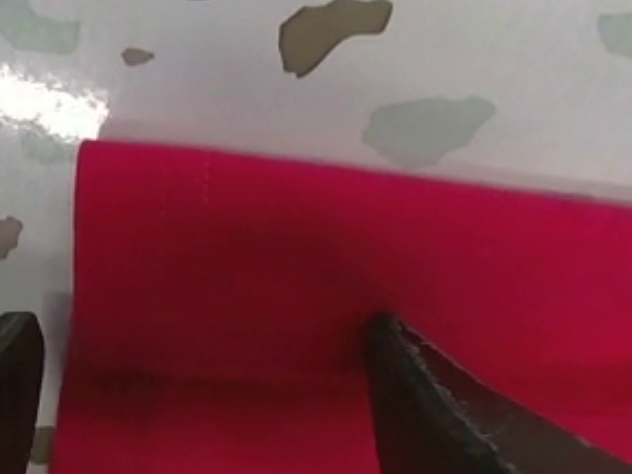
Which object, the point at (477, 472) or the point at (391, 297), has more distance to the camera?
the point at (391, 297)
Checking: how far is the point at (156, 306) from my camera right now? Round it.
~15 centimetres
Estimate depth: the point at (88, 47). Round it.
~14 centimetres
